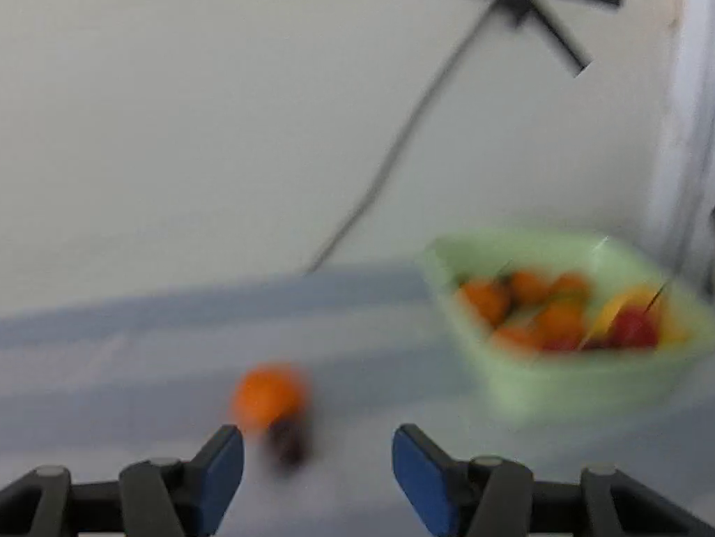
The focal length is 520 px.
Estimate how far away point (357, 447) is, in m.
0.26
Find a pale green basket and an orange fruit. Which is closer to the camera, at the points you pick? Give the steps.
Pale green basket: at (527, 389), depth ≈ 25.0 cm
Orange fruit: at (485, 298), depth ≈ 32.8 cm
Depths: 25.0 < 32.8
Closer to the camera: pale green basket
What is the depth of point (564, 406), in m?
0.26
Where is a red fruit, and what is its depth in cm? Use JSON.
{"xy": [632, 329], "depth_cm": 23.8}
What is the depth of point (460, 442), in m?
0.26
